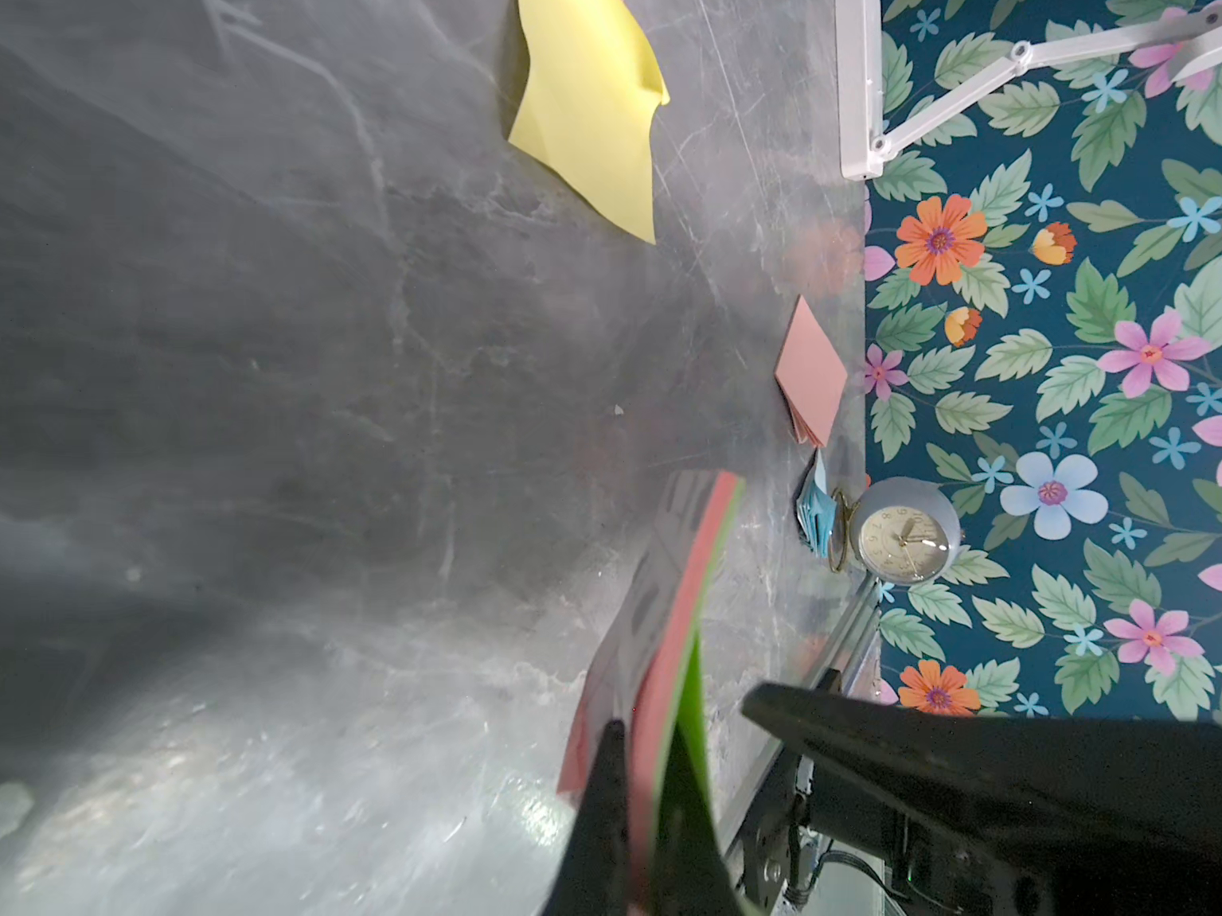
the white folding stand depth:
34 centimetres.
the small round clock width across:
9 centimetres.
